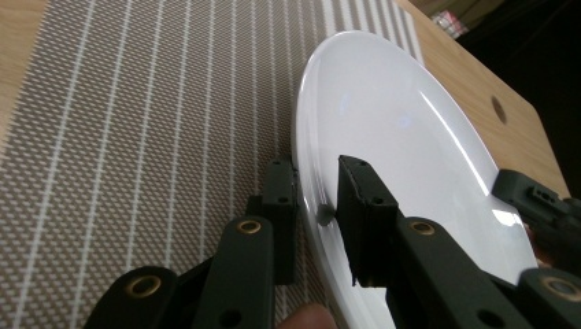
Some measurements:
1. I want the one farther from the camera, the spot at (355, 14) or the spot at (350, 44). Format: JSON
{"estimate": "spot at (355, 14)"}
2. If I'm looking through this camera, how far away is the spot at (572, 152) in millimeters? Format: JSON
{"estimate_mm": 1060}
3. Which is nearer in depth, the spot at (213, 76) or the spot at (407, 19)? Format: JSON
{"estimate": "spot at (213, 76)"}
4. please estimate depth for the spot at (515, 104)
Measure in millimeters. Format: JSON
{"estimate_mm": 522}
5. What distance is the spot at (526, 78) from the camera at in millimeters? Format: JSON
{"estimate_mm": 1179}
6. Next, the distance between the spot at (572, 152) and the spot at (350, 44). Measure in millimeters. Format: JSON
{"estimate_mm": 1315}
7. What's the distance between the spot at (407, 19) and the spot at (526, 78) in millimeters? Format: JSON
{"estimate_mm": 1191}
